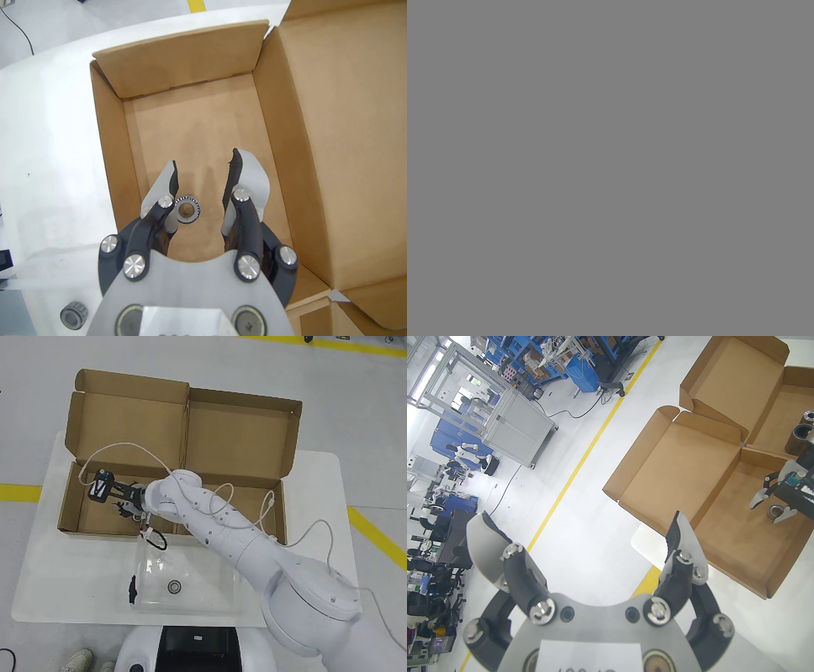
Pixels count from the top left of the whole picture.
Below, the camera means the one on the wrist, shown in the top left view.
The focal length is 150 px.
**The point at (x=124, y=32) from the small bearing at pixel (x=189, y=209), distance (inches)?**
Somewhere around 11.4 in.

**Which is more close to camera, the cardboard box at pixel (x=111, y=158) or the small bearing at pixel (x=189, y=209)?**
The cardboard box, by the look of it.

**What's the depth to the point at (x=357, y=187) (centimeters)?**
Roughly 14.2 cm from the viewpoint.

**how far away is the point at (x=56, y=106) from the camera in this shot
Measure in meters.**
The point at (x=56, y=106) sits about 0.225 m away.

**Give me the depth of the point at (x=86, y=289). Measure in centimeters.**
The camera is 20.7 cm from the point at (x=86, y=289).

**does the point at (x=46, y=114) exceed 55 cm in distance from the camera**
nope

